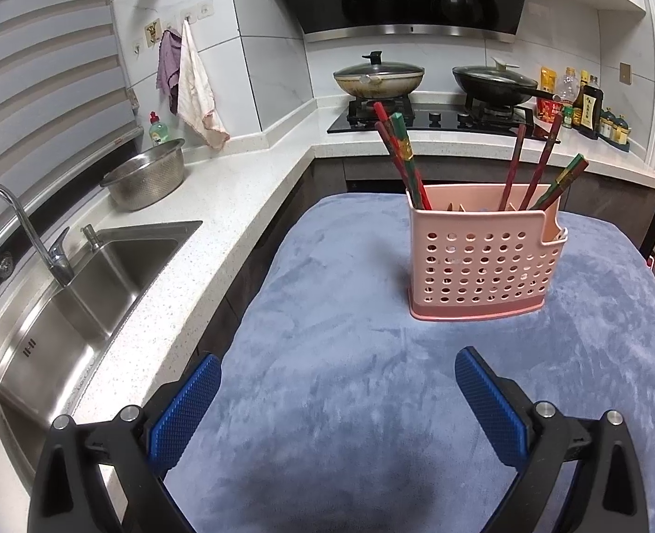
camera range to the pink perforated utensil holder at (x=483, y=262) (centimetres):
26
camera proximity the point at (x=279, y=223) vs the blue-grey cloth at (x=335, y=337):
blue-grey cloth at (x=335, y=337)
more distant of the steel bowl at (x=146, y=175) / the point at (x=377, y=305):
steel bowl at (x=146, y=175)
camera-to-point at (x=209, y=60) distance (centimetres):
61
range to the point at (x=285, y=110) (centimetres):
89
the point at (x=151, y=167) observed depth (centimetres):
58
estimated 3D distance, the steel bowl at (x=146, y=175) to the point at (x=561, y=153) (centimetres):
112
